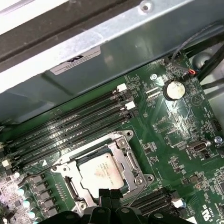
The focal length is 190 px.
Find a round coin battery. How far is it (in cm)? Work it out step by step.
Location: (174, 89)
Endpoints: (162, 90), (185, 90)
Apparent size = 185 - 162 = 23 px
Actual size ≈ 2.4 cm
Depth = focal length × actual size / apparent size = 190 × 2.4 / 23 = 19.8 cm
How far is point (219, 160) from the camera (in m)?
0.211
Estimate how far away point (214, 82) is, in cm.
22.5
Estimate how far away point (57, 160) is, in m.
0.216
